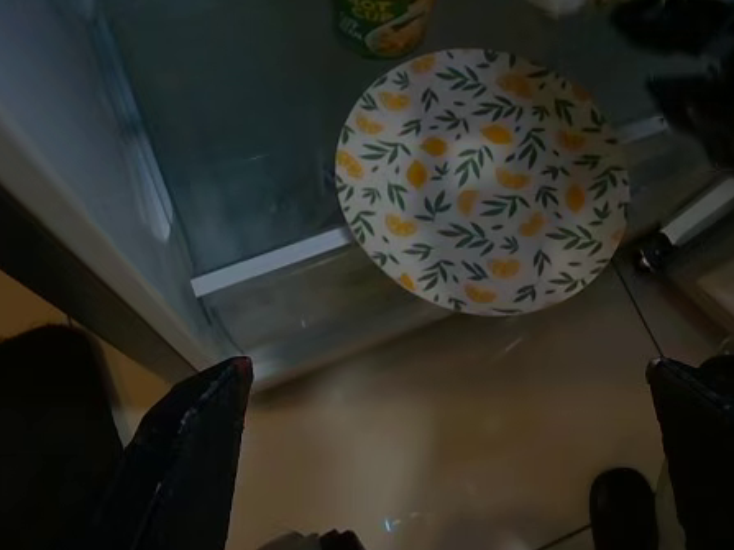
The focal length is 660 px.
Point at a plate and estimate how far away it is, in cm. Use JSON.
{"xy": [483, 179], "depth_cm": 32.9}
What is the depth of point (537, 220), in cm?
32.8
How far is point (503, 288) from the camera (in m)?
0.32
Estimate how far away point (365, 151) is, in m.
0.33
